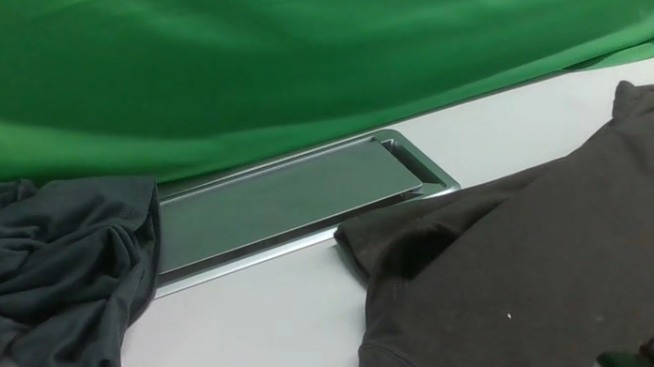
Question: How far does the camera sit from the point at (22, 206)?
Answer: 52.7 cm from the camera.

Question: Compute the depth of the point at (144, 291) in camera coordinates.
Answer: The camera is 53.2 cm from the point at (144, 291).

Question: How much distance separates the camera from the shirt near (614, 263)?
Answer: The depth is 49.4 cm.

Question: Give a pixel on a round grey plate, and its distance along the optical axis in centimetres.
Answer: There isn't a round grey plate in this view.

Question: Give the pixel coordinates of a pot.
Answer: I don't see the pot anywhere in the frame.

